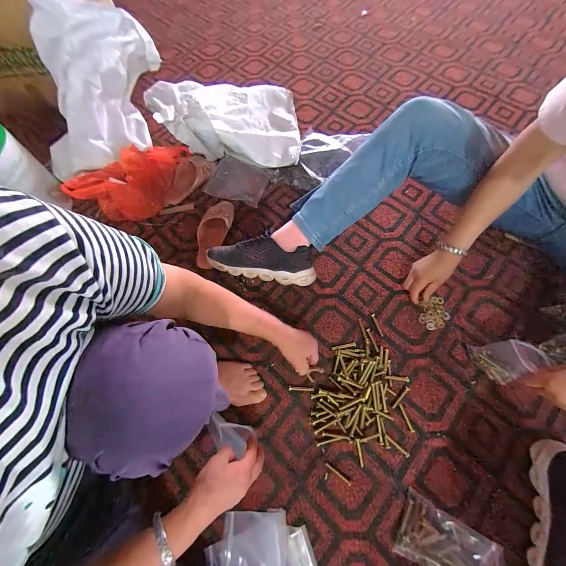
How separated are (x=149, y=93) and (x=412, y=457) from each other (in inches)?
38.89

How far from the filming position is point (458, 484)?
458 mm

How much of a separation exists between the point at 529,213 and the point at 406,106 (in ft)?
1.20

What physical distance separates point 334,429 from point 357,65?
47.68 inches

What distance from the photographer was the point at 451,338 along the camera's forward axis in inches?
21.74

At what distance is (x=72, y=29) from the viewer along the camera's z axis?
2.282 feet

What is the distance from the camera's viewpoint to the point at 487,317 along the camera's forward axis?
563 mm

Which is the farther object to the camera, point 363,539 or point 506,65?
point 506,65

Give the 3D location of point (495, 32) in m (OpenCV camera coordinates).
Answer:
(0.839, -0.989, 0.980)

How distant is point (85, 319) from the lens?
0.716 feet

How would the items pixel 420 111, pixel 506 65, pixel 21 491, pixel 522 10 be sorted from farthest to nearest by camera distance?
pixel 522 10 → pixel 506 65 → pixel 420 111 → pixel 21 491

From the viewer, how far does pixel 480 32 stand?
3.223 feet

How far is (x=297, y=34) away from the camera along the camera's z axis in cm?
101.1

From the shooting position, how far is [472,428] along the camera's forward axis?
493mm

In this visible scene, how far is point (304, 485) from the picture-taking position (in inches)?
18.45

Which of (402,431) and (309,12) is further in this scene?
(309,12)

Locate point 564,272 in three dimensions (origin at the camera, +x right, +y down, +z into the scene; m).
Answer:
(0.598, -0.022, 0.528)

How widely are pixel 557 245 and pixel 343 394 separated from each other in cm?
55.5

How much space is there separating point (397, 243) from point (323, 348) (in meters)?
0.34

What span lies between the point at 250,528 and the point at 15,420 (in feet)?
1.45

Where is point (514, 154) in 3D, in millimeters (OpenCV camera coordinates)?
(436, -241, 467)

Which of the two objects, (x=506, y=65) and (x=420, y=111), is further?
(x=506, y=65)

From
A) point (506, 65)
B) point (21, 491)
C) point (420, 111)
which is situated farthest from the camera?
point (506, 65)
